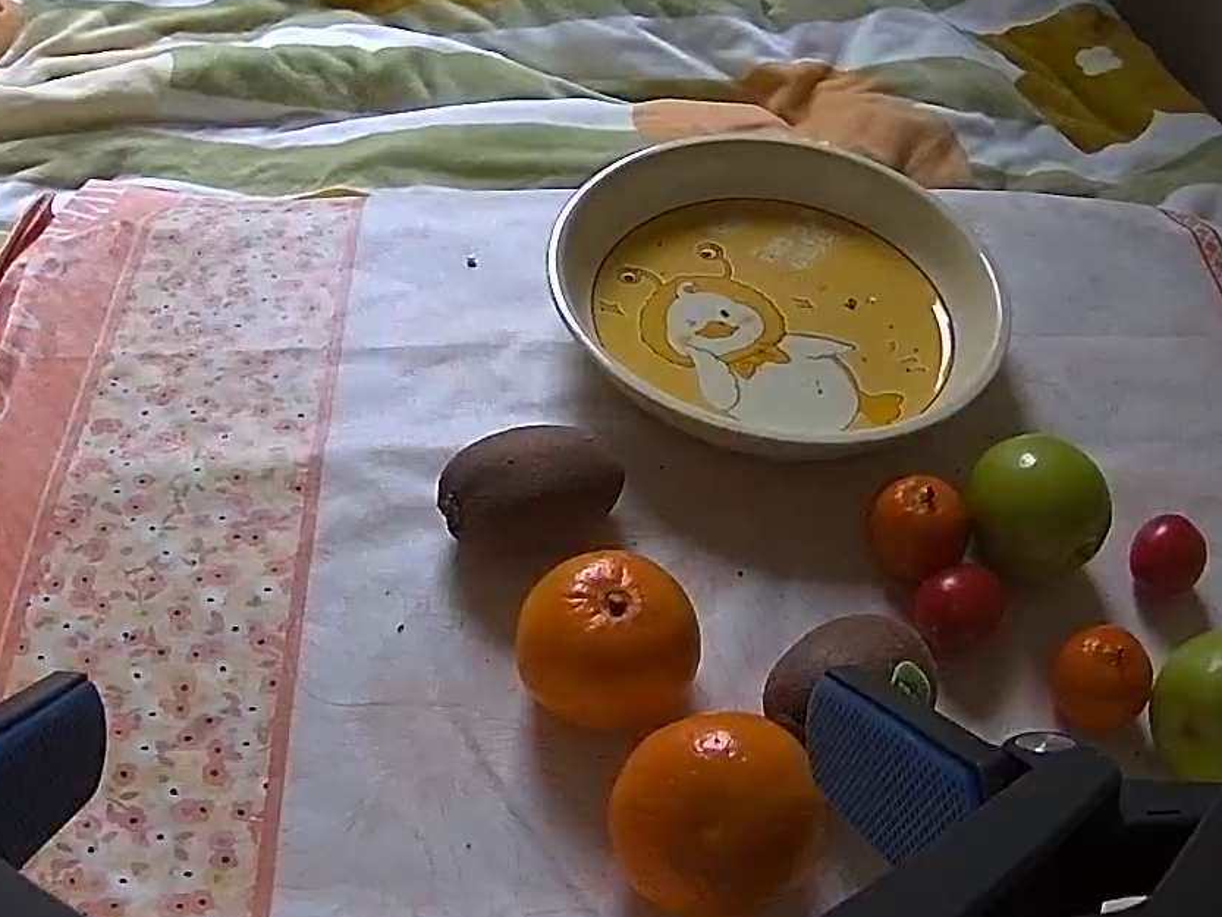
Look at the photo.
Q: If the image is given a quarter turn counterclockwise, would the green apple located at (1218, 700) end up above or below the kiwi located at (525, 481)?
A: Above.
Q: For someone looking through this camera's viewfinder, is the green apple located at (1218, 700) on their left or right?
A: Right.
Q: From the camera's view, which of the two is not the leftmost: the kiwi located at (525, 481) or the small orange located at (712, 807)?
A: The small orange.
